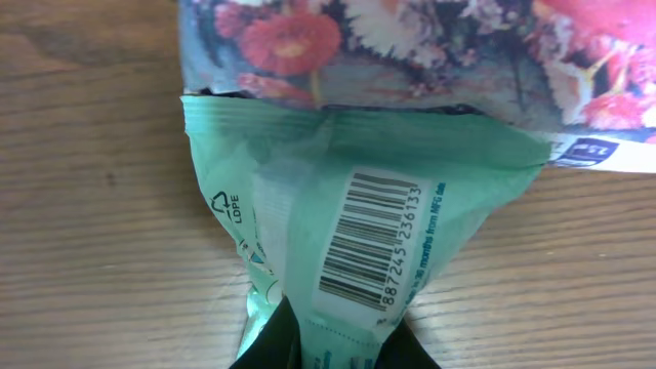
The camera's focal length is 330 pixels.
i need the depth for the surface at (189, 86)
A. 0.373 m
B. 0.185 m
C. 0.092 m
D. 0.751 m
C
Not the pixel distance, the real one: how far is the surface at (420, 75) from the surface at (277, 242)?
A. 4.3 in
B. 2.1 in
B
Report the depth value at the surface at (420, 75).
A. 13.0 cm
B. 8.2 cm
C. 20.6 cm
B
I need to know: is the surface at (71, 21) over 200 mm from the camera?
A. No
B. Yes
A
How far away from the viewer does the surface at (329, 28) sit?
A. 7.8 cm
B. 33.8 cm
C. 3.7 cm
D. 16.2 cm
A
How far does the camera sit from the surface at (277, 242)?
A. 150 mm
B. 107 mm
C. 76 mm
C
